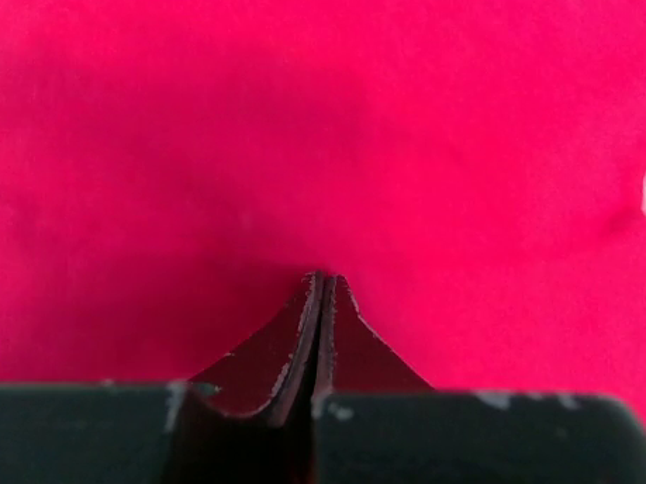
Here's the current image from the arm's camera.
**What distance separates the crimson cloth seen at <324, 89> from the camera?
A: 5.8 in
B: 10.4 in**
A

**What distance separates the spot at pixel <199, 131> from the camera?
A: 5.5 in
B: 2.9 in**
A

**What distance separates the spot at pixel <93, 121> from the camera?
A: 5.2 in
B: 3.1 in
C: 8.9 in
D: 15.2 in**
A

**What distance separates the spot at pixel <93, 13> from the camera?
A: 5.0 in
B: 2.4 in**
A

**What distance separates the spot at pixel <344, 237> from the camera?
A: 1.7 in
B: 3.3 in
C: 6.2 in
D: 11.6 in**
C

